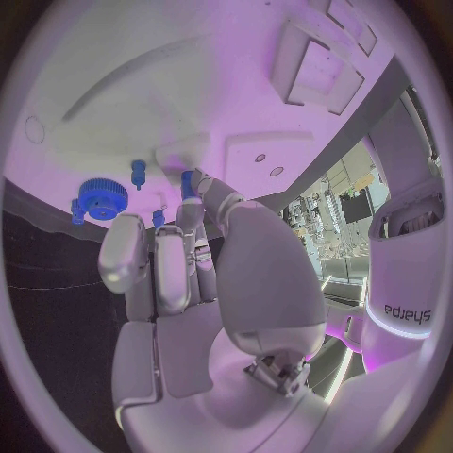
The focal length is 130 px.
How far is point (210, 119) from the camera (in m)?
0.087
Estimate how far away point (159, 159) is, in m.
0.099
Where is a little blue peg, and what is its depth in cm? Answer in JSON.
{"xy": [139, 171], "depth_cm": 9.8}
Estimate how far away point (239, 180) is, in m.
0.177
